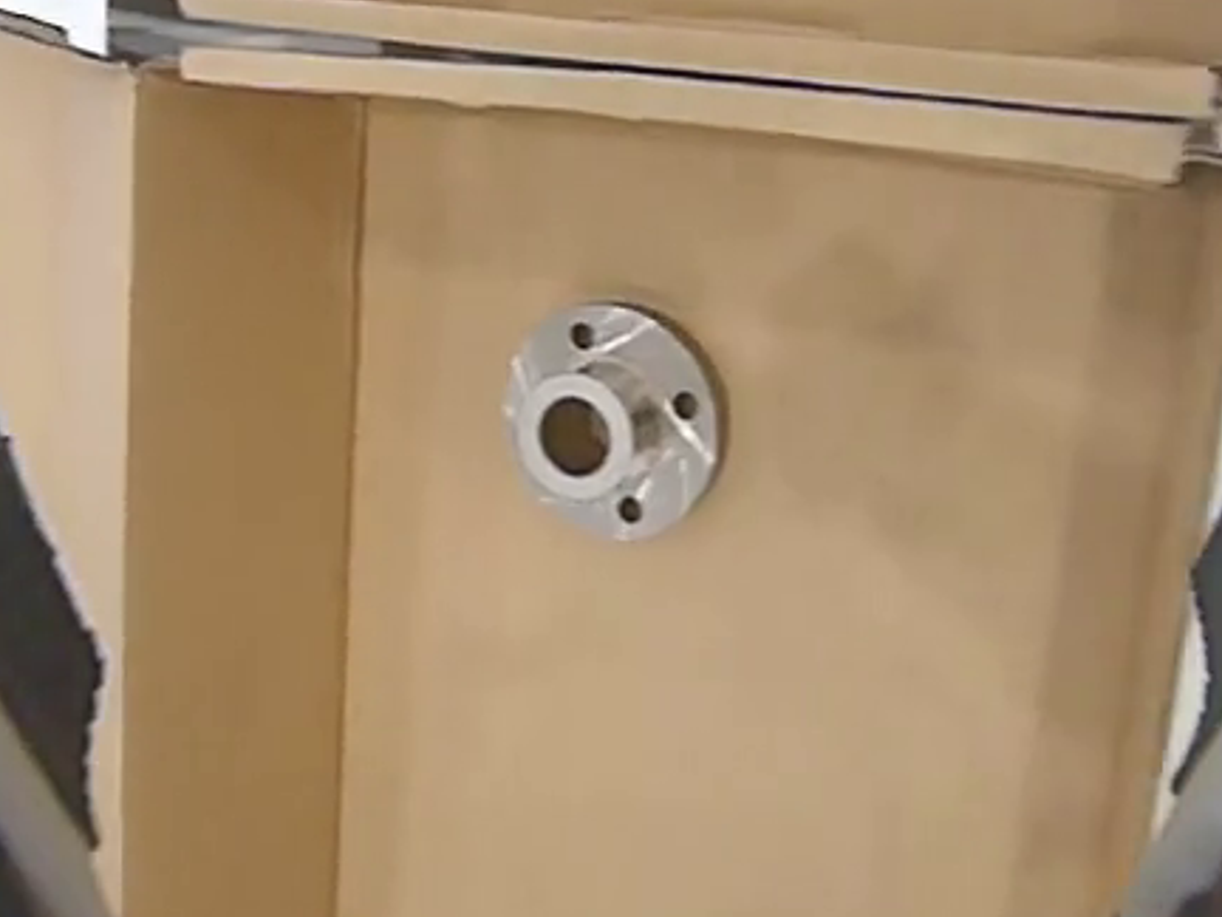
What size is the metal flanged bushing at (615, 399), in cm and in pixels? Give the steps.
Real span: about 5.5 cm
Edges: (615, 304), (615, 539)
Span in the image = 539 - 304 = 235 px
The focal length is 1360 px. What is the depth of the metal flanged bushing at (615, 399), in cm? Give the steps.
Distance from the camera = focal length * real span / span in the image = 1360 * 5.5 / 235 = 31.8 cm
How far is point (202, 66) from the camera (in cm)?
28.8
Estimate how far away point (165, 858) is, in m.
0.34
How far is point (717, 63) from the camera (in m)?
0.23
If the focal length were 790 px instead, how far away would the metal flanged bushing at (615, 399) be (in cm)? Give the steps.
Distance from the camera = focal length * real span / span in the image = 790 * 5.5 / 235 = 18.5 cm
